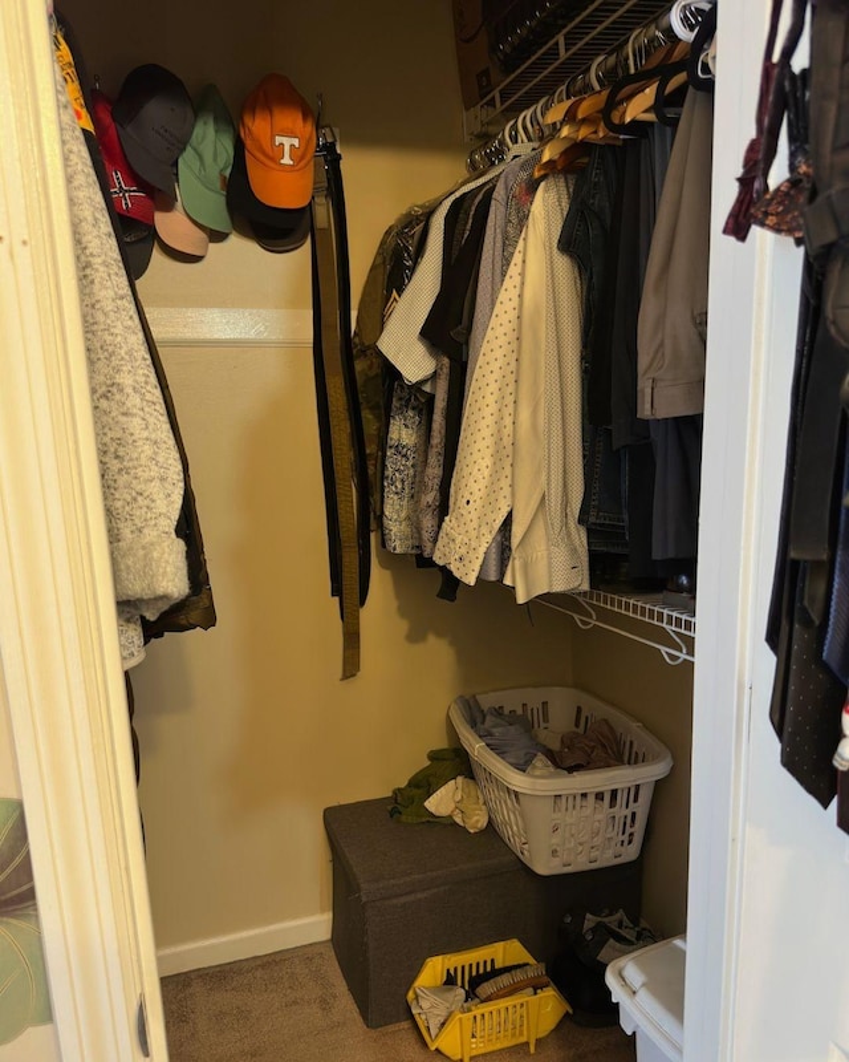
Across, is the white laundry basket at (x=565, y=798) bigger than 1 metre?
Answer: no
Please tell me how long the green baseball cap at (x=208, y=162) is. A rough figure will do. Reply in plain English.
Answer: At full length, the green baseball cap at (x=208, y=162) measures close to 0.3 metres.
